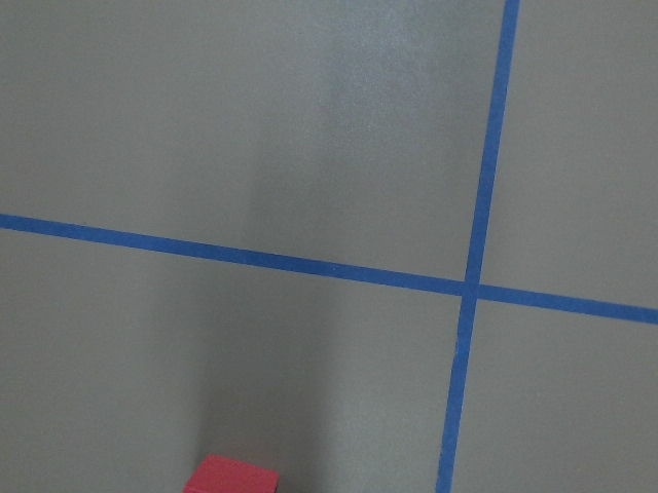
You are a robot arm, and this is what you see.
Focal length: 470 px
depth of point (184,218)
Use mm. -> 340
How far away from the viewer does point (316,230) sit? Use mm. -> 336
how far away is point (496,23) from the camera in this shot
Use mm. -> 327
